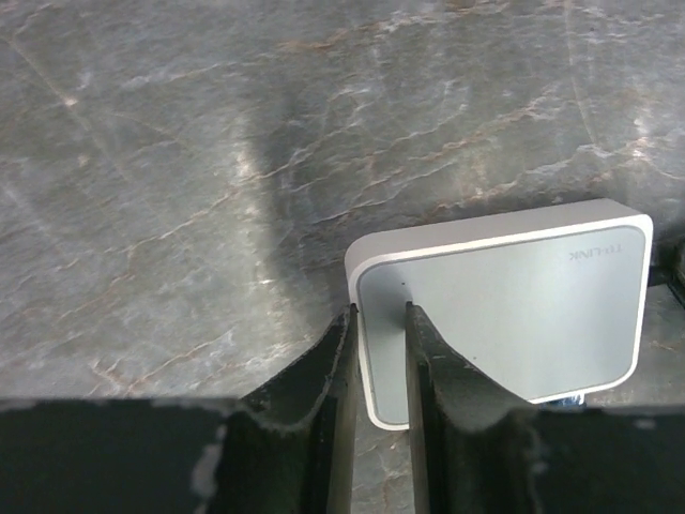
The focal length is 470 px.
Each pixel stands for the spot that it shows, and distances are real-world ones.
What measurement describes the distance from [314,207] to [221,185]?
0.100ft

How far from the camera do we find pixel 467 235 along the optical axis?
5.70 inches

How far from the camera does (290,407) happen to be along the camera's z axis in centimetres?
7.4

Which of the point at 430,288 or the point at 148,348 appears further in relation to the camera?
the point at 148,348

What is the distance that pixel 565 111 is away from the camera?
15.1 centimetres

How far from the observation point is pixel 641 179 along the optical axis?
0.16 metres

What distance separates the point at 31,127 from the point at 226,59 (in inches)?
2.38

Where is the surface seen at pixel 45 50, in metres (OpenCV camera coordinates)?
(-0.082, -0.058, 0.138)

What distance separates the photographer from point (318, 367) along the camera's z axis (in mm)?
94

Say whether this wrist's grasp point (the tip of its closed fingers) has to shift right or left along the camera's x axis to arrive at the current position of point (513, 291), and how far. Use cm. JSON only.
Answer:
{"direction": "right", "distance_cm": 4.2}

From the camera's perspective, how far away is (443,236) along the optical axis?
146 millimetres

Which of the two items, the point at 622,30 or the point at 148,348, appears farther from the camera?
the point at 148,348

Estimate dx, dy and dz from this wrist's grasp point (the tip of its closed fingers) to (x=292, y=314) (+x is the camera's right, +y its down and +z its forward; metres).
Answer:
(-0.031, 0.002, 0.024)

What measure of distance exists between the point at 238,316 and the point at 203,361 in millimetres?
23

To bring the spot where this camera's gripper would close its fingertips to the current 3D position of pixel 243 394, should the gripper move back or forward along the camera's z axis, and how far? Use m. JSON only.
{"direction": "forward", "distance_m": 0.035}

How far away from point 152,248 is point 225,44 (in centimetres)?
6.9

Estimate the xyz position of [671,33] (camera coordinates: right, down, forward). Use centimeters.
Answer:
(11.0, -7.5, 14.3)

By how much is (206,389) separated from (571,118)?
6.51 inches

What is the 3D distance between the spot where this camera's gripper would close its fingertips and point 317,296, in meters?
0.03

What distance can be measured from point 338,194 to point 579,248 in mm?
81

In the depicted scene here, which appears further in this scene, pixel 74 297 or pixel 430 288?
pixel 74 297

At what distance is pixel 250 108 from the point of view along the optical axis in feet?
0.48

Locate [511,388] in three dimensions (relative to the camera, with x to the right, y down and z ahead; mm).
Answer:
(61, 48, 162)

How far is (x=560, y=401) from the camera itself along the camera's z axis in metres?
0.18

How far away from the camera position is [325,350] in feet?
0.34
